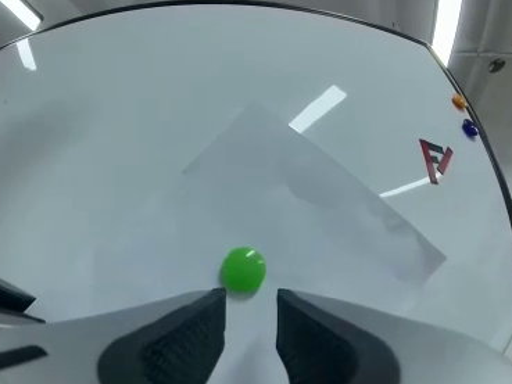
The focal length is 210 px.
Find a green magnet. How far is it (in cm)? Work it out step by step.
Location: (244, 271)
Edges: (243, 247), (243, 291)
Span in pixels = 291 - 247 = 44 px
Actual span ≈ 3.1 cm
Depth = focal length * actual span / span in pixels = 210 * 3.1 / 44 = 14.8 cm
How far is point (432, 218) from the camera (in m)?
0.163
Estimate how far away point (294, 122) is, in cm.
19.9
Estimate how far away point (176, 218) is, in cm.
15.5
